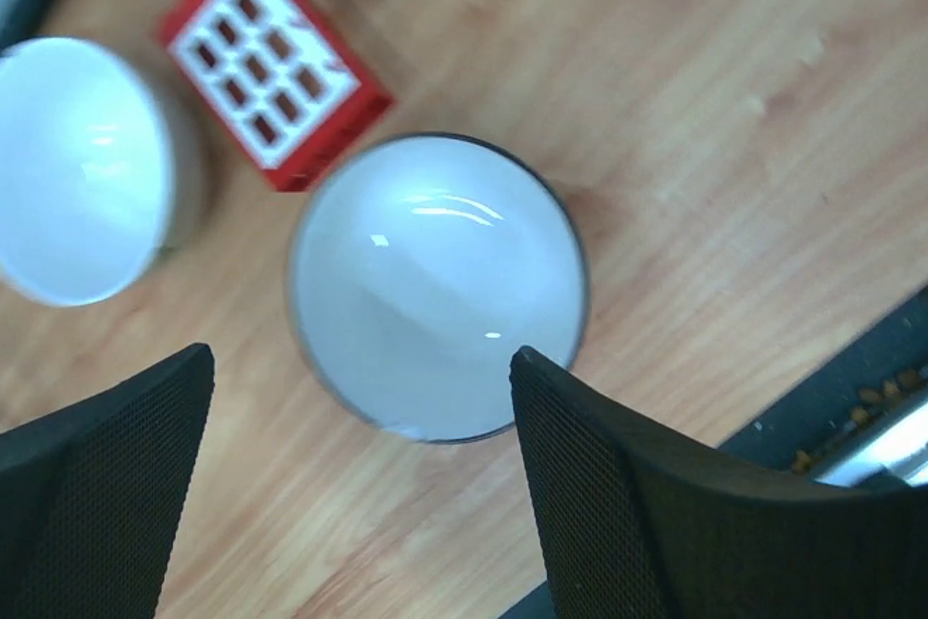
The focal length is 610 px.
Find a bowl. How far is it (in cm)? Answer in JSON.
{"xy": [436, 277], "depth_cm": 26.5}
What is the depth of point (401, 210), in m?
0.24
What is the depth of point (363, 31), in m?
0.28
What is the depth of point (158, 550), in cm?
11.6
